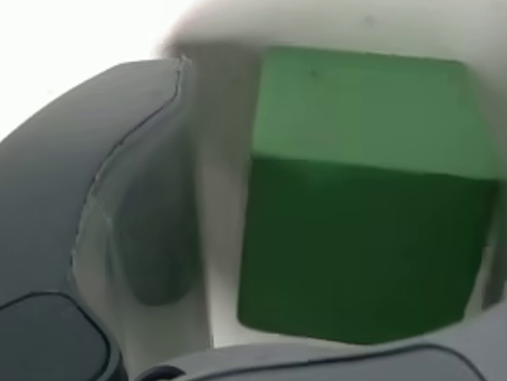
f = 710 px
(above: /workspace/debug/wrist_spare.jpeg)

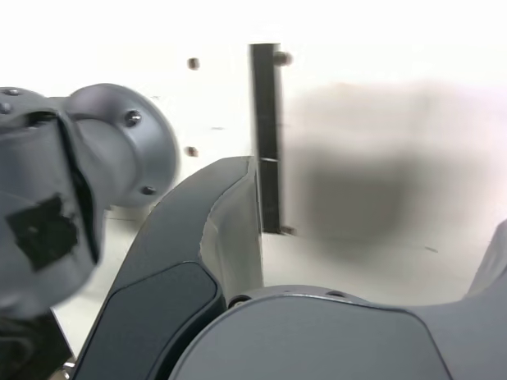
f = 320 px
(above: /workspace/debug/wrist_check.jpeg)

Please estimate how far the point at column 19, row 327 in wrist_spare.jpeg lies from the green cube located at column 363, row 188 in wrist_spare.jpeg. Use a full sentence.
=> The distance from the point at column 19, row 327 in wrist_spare.jpeg to the green cube located at column 363, row 188 in wrist_spare.jpeg is 0.062 m.
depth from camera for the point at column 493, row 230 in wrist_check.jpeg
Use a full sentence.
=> The camera is separated from the point at column 493, row 230 in wrist_check.jpeg by 0.231 m.
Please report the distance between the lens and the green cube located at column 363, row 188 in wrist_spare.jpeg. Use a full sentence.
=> The green cube located at column 363, row 188 in wrist_spare.jpeg has a depth from the camera of 0.116 m.
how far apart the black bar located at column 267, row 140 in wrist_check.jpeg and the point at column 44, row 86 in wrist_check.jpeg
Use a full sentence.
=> As the crow flies, the black bar located at column 267, row 140 in wrist_check.jpeg to the point at column 44, row 86 in wrist_check.jpeg is 0.188 m.
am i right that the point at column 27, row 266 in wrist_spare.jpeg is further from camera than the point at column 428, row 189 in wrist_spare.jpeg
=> no
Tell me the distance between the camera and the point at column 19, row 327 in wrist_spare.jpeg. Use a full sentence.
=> The camera's distance to the point at column 19, row 327 in wrist_spare.jpeg comes out to 0.071 m.
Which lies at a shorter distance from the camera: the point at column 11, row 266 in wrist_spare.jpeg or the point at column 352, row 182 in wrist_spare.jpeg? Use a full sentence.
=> Between the point at column 11, row 266 in wrist_spare.jpeg and the point at column 352, row 182 in wrist_spare.jpeg, the one that comes first in depth is the point at column 11, row 266 in wrist_spare.jpeg.
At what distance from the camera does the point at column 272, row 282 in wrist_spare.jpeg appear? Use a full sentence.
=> The point at column 272, row 282 in wrist_spare.jpeg sits 0.127 m from the camera.
